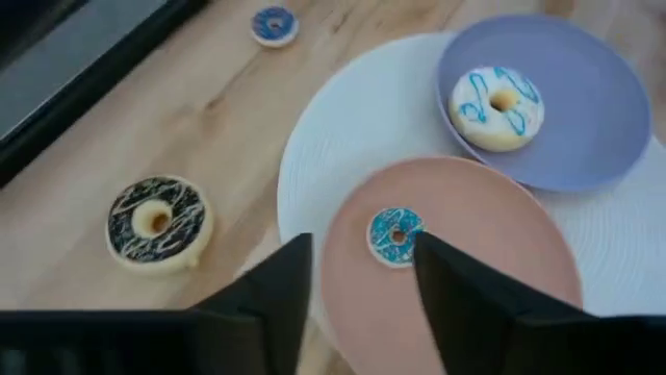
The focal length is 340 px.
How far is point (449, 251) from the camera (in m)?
0.090
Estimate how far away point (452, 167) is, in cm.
28.3
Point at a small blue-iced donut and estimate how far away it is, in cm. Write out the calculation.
Position in the image: (393, 227)
Edges: (384, 262), (403, 207)
Span in pixels = √((403 − 384)² + (262 − 207)²) = 58 px
Actual span ≈ 4.6 cm
Depth = focal length × actual span ÷ span in pixels = 340 × 4.6 ÷ 58 = 27.0 cm
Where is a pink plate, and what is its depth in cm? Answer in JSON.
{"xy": [480, 211], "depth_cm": 28.1}
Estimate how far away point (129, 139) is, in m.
0.312
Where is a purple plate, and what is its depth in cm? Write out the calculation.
Position in the image: (586, 149)
Edges: (447, 48), (640, 156)
Span in pixels = √((640 − 447)² + (156 − 48)²) = 221 px
Actual span ≈ 19.3 cm
Depth = focal length × actual span ÷ span in pixels = 340 × 19.3 ÷ 221 = 29.7 cm
